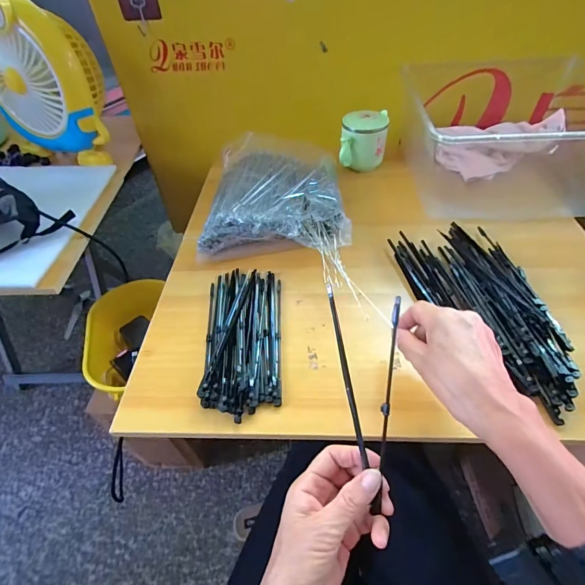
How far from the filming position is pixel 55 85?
62.6cm

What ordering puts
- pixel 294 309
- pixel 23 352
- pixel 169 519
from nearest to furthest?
pixel 294 309 → pixel 169 519 → pixel 23 352

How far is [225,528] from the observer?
74.7 cm

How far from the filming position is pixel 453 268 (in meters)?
0.458

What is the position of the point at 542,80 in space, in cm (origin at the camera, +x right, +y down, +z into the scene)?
(45.1, -38.2, 64.2)

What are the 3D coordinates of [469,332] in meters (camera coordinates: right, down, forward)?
(0.144, 0.032, 0.289)

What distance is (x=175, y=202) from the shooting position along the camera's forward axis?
2.753ft

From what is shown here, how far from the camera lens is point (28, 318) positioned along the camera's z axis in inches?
44.96

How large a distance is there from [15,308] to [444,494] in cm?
131.6

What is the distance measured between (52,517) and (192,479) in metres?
0.300

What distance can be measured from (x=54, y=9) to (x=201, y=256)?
1.120m

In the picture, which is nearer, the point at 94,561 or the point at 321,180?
the point at 321,180

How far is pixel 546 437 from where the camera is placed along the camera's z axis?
244 millimetres

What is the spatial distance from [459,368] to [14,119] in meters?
0.877

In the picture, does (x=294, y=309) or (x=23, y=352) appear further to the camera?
(x=23, y=352)

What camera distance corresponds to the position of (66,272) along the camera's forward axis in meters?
0.539

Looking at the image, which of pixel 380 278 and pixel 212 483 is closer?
pixel 380 278

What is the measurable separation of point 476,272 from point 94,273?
0.805m

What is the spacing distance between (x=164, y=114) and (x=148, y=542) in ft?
2.860

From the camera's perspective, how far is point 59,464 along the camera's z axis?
84.0 centimetres

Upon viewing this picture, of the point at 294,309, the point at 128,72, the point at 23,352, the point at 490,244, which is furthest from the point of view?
the point at 23,352

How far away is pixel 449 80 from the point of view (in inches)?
25.25

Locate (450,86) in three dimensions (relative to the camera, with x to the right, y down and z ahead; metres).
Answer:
(0.287, -0.375, 0.648)
